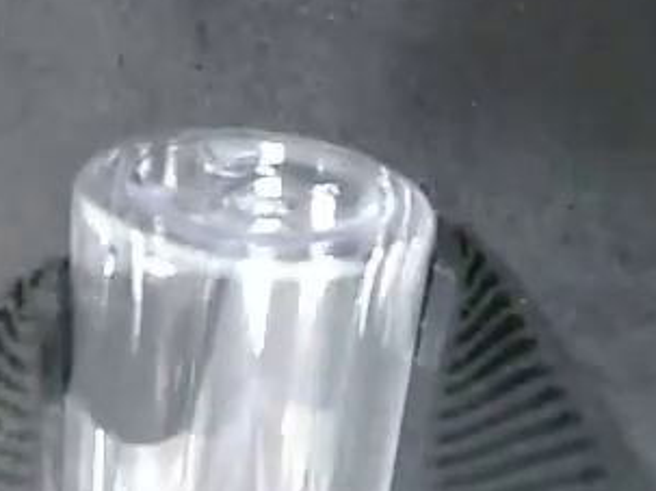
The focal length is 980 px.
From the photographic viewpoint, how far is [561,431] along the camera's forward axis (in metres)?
0.097

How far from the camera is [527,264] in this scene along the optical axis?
0.149 metres

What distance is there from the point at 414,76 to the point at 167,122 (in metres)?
0.047

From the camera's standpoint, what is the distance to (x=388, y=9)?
0.489 ft

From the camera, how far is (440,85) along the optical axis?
14.8 cm

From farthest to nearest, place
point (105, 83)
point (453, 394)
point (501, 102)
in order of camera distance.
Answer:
point (105, 83) > point (501, 102) > point (453, 394)

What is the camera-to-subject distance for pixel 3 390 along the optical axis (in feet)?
0.332

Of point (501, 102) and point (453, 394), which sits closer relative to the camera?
point (453, 394)

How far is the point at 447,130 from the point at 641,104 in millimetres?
28

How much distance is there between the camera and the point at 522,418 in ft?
0.327

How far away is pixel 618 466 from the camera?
0.308 ft

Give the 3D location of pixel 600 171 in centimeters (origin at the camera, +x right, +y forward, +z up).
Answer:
(3.9, 14.1, 1.1)

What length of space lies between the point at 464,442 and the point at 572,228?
0.183 ft

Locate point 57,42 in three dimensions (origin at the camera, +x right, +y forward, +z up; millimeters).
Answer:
(-50, 177, 37)

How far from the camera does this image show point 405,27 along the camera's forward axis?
0.148m

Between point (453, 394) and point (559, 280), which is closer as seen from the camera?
point (453, 394)

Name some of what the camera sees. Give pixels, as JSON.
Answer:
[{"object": "clear bottle", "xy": [224, 377]}]
